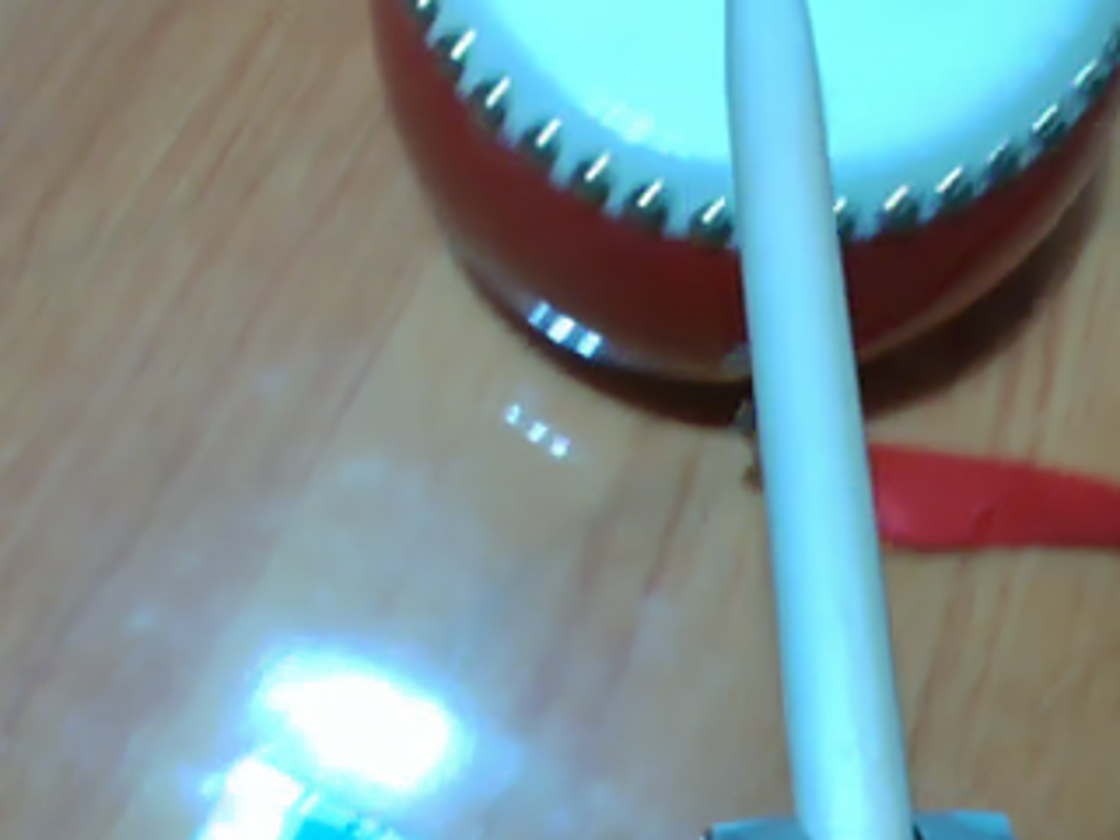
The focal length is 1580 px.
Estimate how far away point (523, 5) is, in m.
0.321
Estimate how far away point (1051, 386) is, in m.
0.426
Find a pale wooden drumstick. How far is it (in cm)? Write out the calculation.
Pixel: (799, 397)
Opposite edges: (758, 419), (859, 407)
Apparent size = sqrt((859 - 758)**2 + (419 - 407)**2) = 102 px
Real size ~ 1.3 cm
Depth = focal length * real size / apparent size = 1580 * 1.3 / 102 = 20.1 cm
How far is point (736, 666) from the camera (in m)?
0.409
